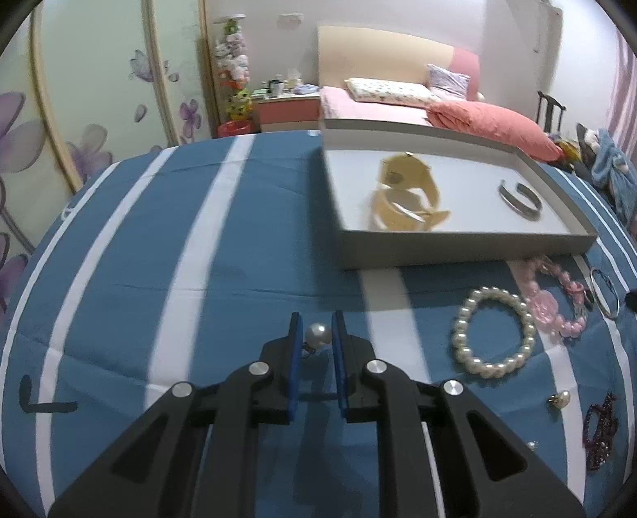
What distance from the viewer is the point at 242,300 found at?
0.493 ft

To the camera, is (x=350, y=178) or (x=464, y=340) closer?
(x=464, y=340)

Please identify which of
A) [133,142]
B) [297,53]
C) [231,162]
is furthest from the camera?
[297,53]

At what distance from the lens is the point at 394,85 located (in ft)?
4.91

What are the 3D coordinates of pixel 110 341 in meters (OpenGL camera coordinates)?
(-0.144, -0.057, -0.123)

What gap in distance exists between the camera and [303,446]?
96 millimetres

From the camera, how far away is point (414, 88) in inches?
58.67

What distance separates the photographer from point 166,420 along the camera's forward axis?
4.8 cm

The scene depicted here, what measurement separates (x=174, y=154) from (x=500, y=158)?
0.49 metres

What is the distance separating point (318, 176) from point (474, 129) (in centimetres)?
107.1

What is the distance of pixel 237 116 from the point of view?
1.67 meters

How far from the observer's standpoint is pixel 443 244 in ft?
0.48

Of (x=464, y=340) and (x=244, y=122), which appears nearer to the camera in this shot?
(x=464, y=340)

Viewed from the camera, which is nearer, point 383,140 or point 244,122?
point 383,140

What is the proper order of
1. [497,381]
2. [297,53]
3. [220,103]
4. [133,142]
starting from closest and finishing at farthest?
[497,381] → [133,142] → [297,53] → [220,103]

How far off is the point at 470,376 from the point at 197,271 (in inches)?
7.48

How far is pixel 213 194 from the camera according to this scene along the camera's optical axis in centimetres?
22.7

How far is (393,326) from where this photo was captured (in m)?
0.14

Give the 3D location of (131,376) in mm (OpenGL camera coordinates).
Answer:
(-115, -72, -110)

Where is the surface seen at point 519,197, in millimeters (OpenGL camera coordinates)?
(254, 78, -237)

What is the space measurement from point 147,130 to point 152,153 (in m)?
0.94

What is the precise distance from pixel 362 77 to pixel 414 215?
6.740ft

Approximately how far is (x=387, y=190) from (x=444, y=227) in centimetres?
6.3
